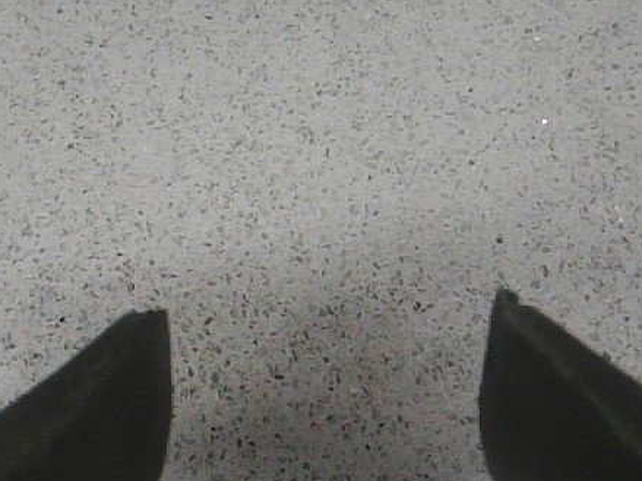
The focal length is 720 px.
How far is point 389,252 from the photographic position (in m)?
0.277

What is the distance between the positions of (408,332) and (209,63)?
140 mm

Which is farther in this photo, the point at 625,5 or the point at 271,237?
the point at 625,5

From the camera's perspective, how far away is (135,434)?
0.327 feet

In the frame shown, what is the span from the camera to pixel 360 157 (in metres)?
0.288

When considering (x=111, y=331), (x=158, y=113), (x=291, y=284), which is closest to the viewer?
(x=111, y=331)

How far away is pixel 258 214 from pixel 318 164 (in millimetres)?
32

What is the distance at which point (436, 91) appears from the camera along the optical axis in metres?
0.296

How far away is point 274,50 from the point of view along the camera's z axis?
30.4 centimetres

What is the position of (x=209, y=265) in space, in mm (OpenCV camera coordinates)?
(-43, 9, 278)

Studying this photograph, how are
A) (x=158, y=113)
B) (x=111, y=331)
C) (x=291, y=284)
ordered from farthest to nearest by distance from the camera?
(x=158, y=113) → (x=291, y=284) → (x=111, y=331)

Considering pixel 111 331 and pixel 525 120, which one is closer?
pixel 111 331

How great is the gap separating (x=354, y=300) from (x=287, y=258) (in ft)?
0.100

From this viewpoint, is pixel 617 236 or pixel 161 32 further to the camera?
pixel 161 32

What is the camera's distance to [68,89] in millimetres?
301

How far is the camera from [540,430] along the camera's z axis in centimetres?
9.7

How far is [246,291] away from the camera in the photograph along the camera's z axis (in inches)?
10.80

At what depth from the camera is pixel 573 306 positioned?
269 mm

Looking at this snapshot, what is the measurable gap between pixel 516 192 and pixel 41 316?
18.8 cm

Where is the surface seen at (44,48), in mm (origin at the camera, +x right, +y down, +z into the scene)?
(-120, -83, 307)

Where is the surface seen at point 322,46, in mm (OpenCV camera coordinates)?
(1, -84, 304)

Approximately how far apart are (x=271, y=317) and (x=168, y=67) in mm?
117

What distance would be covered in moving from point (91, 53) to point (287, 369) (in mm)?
159
